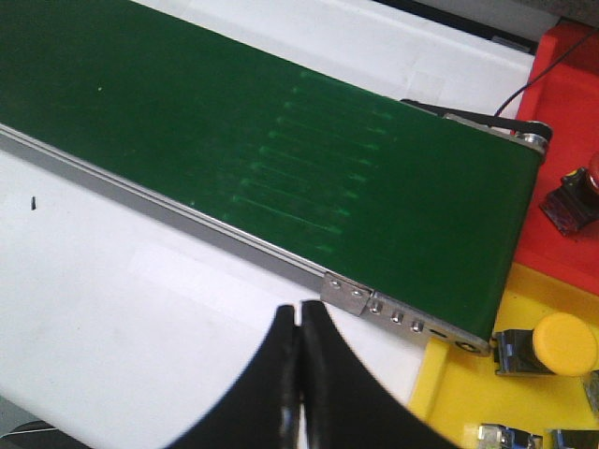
Query: Can you tell which is nearer the fingertips, the yellow tray at (459,395) or the red tray at (562,100)? Answer in JSON.
Result: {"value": "yellow tray"}
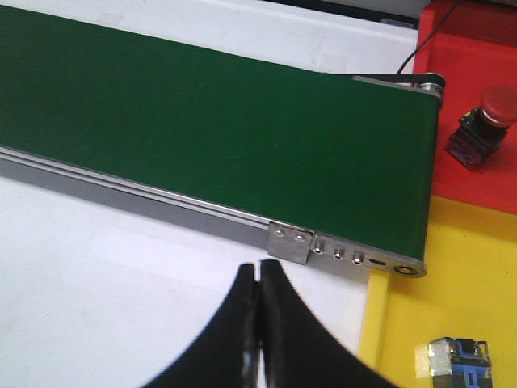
Query: Can you tell which is nearer the fingertips, the red tray at (472,50) or the yellow tray at (465,298)? Answer in JSON.
Result: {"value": "yellow tray"}
